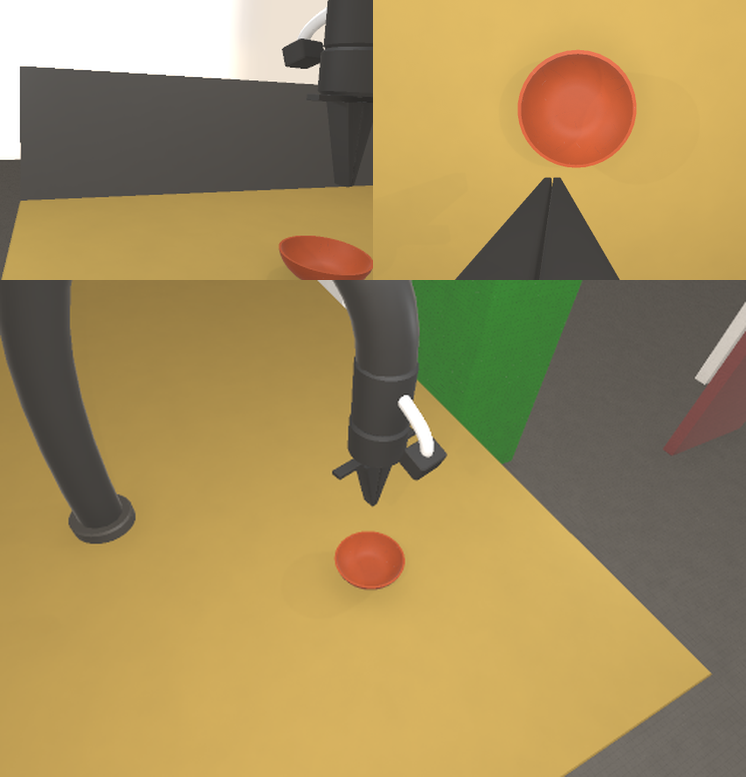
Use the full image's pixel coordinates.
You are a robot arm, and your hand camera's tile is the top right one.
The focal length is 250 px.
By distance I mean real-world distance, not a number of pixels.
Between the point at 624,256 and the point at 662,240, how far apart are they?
51 millimetres

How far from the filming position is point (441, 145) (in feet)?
0.862

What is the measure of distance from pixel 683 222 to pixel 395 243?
0.352 metres

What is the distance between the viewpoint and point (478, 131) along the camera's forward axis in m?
0.256

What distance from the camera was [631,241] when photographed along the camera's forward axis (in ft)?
0.966

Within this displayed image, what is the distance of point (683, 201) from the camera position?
0.900 ft

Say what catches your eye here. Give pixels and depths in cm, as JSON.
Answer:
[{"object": "bowl", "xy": [576, 108], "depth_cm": 24.1}]

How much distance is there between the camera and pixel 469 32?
227mm

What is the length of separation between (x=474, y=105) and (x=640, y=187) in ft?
0.647

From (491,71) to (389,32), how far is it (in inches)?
3.72

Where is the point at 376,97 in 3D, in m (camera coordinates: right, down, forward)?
(-0.180, -0.041, 0.249)

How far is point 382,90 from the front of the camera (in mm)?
246

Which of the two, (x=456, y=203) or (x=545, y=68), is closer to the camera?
(x=545, y=68)

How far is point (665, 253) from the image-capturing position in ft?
0.980

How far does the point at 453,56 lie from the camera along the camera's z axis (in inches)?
9.22

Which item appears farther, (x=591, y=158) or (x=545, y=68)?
(x=591, y=158)

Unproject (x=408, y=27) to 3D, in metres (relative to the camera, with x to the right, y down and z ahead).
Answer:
(-0.134, -0.100, 0.228)
